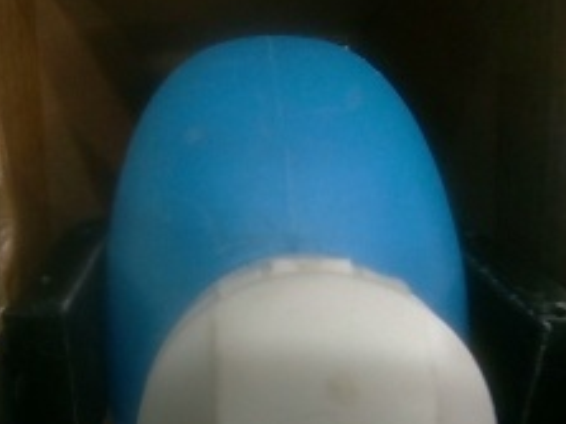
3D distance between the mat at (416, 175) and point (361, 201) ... not in the image
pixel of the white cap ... (315, 402)
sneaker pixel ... no sneaker in view
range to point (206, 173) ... 8.0 centimeters
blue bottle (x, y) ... (277, 189)
